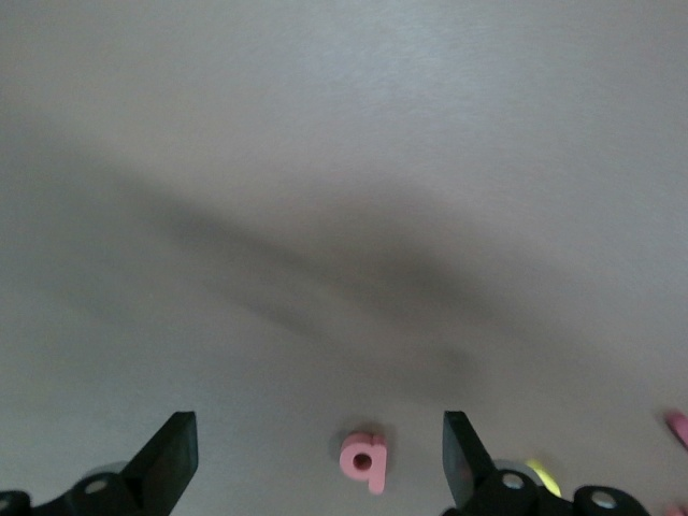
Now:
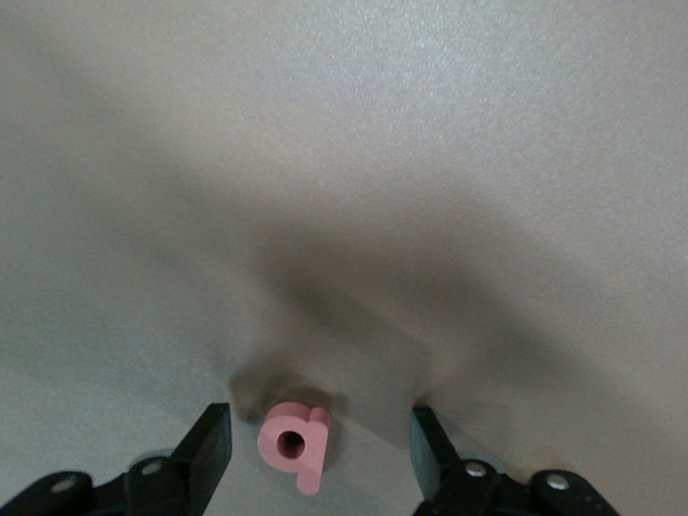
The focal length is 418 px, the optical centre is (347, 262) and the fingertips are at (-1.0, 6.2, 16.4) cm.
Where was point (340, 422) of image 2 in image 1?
[394, 442]
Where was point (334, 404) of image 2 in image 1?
[388, 430]
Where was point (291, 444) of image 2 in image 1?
[363, 462]
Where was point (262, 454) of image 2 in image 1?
[344, 470]
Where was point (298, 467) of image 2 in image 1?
[368, 476]
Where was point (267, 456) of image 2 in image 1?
[347, 471]
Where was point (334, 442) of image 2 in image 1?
[391, 456]
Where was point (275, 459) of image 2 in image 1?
[353, 473]
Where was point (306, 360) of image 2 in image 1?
[362, 401]
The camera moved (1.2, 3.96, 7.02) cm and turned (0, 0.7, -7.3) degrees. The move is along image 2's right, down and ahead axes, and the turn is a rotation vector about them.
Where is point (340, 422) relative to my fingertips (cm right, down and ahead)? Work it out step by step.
Match in image 1: (394, 442)
Lens distortion: small
With the camera's turn undone = (394, 442) rotated by (0, -0.7, 7.3) degrees = (366, 446)
Shift in x = 366 − 340 = 26 px
Pixels from centre = 366 − 347 = 19 px
Depth = (focal length × move right − pixels from centre × move ahead) ÷ shift = (418 × 1.2 − 19 × 7.02) ÷ 26 = (501.6 − 133.38) ÷ 26 = 368.22 ÷ 26 = 14.2 cm
Right of the camera = (x − centre x) × depth ÷ focal length = (340 − 347) × 14.2 ÷ 418 = -0.2 cm
Down from the camera = (y − centre y) × depth ÷ focal length = (422 − 262) × 14.2 ÷ 418 = 5.4 cm
Offset = (right, down, depth) − fingertips = (-0.2, 5.4, 14.2) − (-1.0, 6.2, 16.4) = (0.8, -0.8, -2.2) cm
Between the fingers? yes
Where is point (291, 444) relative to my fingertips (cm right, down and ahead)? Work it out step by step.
Match in image 1: (363, 462)
Lens distortion: small
With the camera's turn undone = (363, 462) rotated by (0, -0.7, 7.3) degrees = (332, 462)
Shift in x = 332 − 291 = 41 px
Pixels from centre = 332 − 347 = -15 px
Depth = (focal length × move right − pixels from centre × move ahead) ÷ shift = (418 × 1.2 − (-15) × 7.02) ÷ 41 = (501.6 − (-105.3)) ÷ 41 = 606.9 ÷ 41 = 14.8 cm
Right of the camera = (x − centre x) × depth ÷ focal length = (291 − 347) × 14.8 ÷ 418 = -2.0 cm
Down from the camera = (y − centre y) × depth ÷ focal length = (444 − 262) × 14.8 ÷ 418 = 6.4 cm
Offset = (right, down, depth) − fingertips = (-2.0, 6.4, 14.8) − (-1.0, 6.2, 16.4) = (-1.0, 0.2, -1.6) cm
Between the fingers? yes
